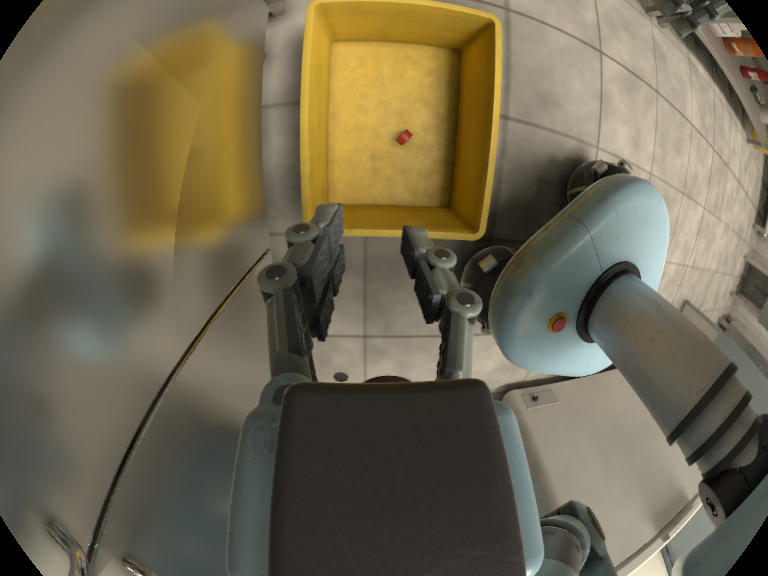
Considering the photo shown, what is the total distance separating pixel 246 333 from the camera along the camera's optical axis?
1.163ft

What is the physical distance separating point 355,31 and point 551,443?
1181mm

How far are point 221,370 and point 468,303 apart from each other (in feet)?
0.995

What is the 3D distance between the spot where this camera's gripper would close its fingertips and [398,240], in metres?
0.481

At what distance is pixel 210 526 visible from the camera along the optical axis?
0.169 meters

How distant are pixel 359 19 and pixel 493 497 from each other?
1.804ft

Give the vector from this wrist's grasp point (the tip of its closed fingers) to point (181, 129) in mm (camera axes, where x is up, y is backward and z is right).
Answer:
(125, -25, -182)

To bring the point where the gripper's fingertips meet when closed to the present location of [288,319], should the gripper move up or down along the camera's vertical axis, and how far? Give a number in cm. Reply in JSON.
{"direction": "down", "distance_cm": 3.2}

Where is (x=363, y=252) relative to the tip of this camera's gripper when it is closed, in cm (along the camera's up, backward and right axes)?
(6.1, -48.2, -4.2)

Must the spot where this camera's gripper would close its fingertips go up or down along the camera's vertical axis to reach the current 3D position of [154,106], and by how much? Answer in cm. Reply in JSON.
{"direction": "up", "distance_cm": 12.4}

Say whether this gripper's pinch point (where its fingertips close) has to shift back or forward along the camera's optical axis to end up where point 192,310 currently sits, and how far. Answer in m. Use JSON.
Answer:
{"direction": "forward", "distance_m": 0.079}

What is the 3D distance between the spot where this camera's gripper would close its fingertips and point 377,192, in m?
0.449

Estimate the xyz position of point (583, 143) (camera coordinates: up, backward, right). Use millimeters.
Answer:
(374, -490, 516)

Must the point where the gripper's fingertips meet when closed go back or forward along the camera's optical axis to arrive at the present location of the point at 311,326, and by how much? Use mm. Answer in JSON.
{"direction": "back", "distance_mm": 26}

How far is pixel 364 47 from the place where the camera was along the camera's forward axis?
39.3 centimetres

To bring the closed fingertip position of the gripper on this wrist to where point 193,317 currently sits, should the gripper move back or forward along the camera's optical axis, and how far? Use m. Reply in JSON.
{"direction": "forward", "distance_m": 0.081}

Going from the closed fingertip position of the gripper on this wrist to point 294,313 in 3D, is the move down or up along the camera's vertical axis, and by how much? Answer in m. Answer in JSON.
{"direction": "down", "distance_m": 0.030}

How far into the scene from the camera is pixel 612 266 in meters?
0.371

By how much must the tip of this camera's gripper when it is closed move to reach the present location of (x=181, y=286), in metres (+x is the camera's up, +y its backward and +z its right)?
(-0.021, -0.061, -0.186)

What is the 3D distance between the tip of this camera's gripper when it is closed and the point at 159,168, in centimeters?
19.8
